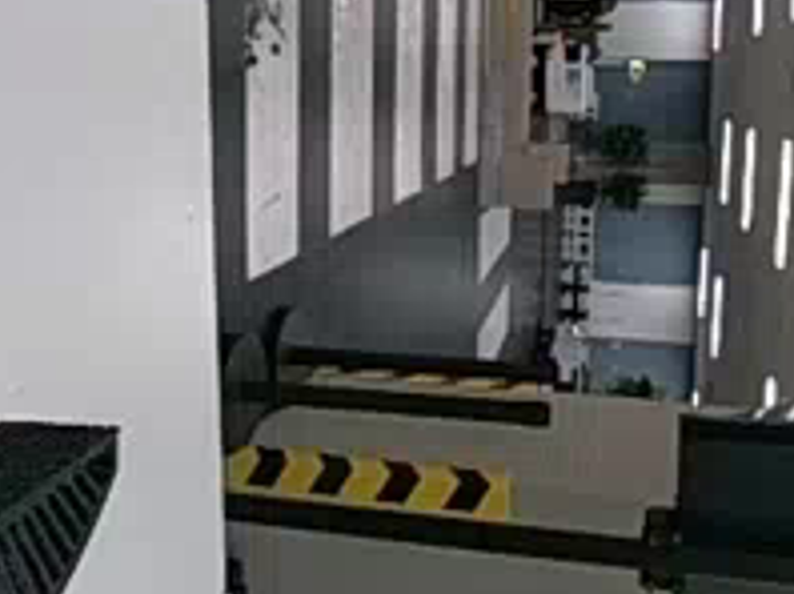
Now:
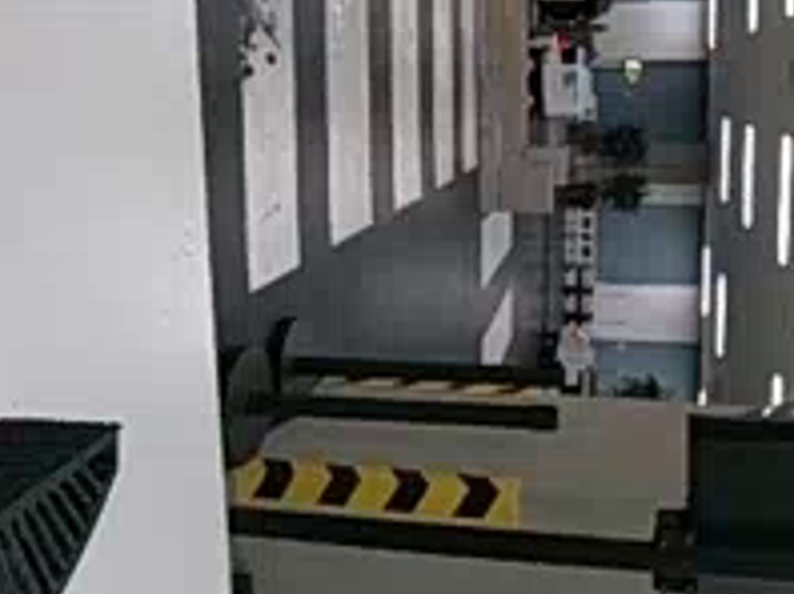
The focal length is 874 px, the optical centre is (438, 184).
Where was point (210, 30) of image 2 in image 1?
[216, 19]
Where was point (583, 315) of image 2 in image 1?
[579, 312]
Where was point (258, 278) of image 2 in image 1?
[257, 267]
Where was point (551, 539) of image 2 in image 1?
[540, 534]
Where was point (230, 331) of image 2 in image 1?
[229, 321]
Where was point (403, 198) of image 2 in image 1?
[402, 192]
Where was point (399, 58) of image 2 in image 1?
[403, 51]
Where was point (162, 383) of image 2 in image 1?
[163, 370]
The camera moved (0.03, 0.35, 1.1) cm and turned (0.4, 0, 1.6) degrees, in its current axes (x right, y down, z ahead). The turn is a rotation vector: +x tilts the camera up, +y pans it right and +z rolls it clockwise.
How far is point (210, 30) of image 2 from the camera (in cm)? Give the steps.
In image 1: (216, 19)
Lens distortion: small
With the camera's turn undone = (216, 19) rotated by (-0.4, 0, -1.6) degrees = (212, 32)
Parallax in x = 212 - 210 = 2 px, too small to triangulate
Depth by eye: about 225.2 cm
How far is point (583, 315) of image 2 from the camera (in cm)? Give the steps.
In image 1: (579, 312)
Lens distortion: small
With the camera's turn undone = (579, 312) rotated by (-0.4, 0, -1.6) degrees = (583, 314)
Parallax in y = 314 - 315 = -1 px, too small to triangulate
Depth by eye: about 1307.2 cm
